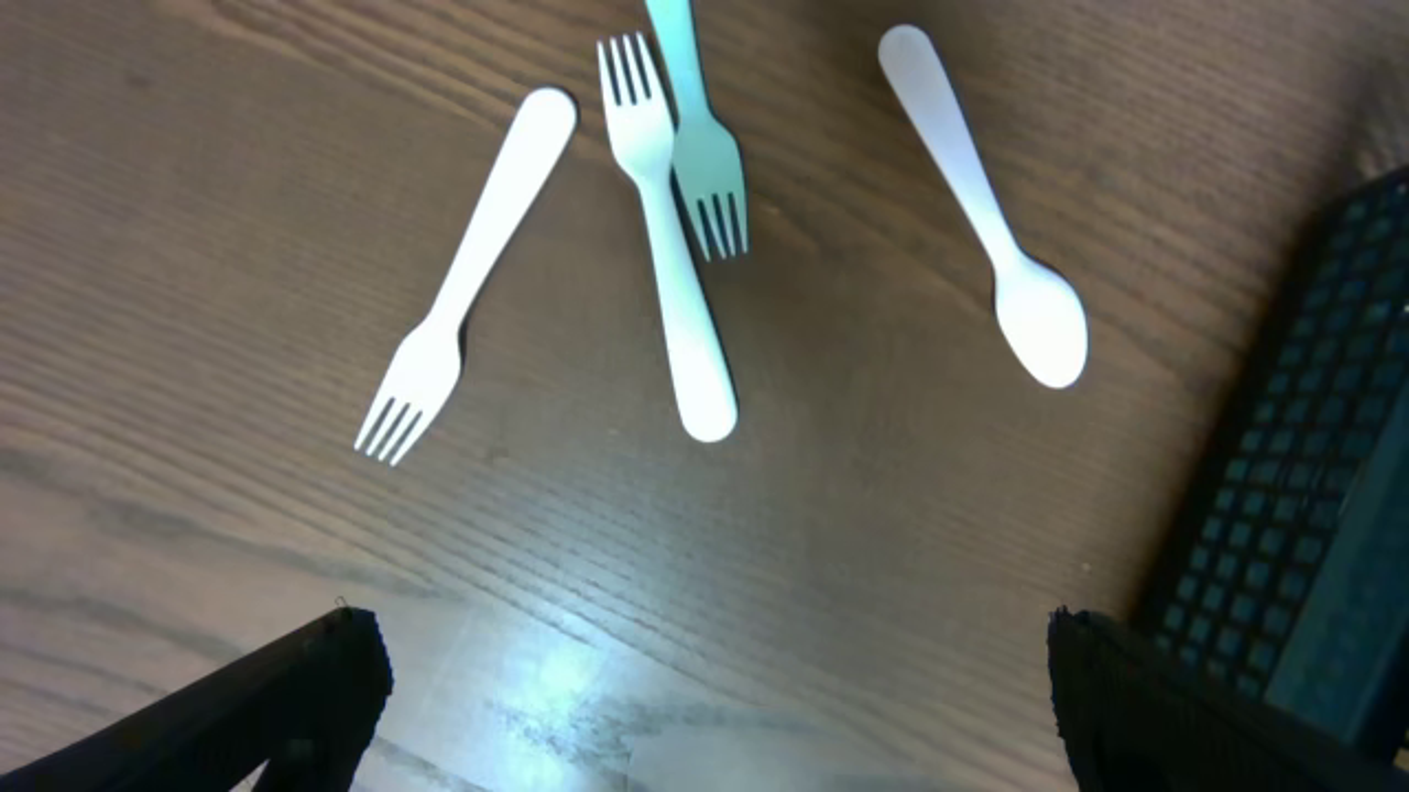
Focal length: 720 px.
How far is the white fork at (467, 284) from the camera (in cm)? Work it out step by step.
True span ≈ 16.3 cm
Edges: (381, 458), (563, 94)
Span in the image = √((563 - 381)² + (458 - 94)²) = 407 px
Distance = focal length × true span / span in the image = 720 × 16.3 / 407 = 28.8 cm
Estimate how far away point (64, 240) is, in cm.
28.4
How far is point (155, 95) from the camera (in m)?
0.285
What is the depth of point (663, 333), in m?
0.288
